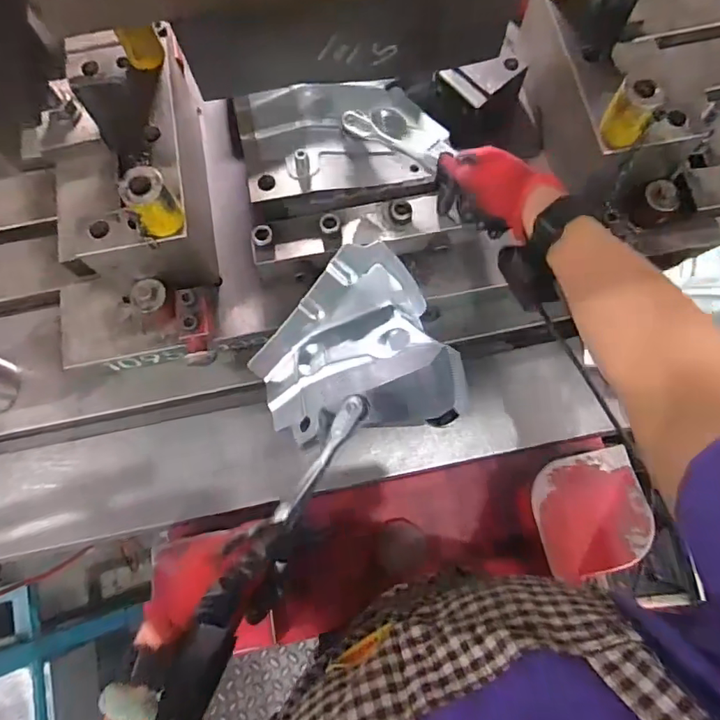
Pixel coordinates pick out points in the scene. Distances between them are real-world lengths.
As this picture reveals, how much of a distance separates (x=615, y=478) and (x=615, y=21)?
0.520 m

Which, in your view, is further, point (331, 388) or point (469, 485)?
point (469, 485)

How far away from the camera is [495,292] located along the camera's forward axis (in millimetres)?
633

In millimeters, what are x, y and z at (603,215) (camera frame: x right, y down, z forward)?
(274, -163, 578)

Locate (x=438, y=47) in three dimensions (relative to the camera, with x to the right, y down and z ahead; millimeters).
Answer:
(60, -238, 392)

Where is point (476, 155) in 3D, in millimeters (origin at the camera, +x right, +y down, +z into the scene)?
(111, -195, 491)

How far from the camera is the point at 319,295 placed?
53.5cm

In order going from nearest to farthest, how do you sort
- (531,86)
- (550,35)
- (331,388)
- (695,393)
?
(695,393) → (331,388) → (550,35) → (531,86)

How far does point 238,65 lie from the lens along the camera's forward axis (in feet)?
1.204

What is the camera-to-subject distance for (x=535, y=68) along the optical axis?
0.615 meters

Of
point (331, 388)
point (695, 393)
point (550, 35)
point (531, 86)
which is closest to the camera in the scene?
point (695, 393)

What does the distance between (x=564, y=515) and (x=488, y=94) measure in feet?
1.592

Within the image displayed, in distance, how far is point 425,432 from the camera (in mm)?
604

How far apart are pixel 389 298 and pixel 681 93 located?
1.925 ft

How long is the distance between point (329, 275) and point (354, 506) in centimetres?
27.4

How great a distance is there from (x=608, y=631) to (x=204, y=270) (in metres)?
0.507

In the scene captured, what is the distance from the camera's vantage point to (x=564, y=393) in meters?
0.595

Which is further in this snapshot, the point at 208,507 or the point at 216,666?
the point at 208,507

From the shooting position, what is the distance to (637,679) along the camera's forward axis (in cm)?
21.8

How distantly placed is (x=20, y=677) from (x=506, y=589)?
0.934 m

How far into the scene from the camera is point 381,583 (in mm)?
591

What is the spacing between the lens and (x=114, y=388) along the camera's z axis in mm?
624

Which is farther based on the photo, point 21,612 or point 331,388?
point 21,612
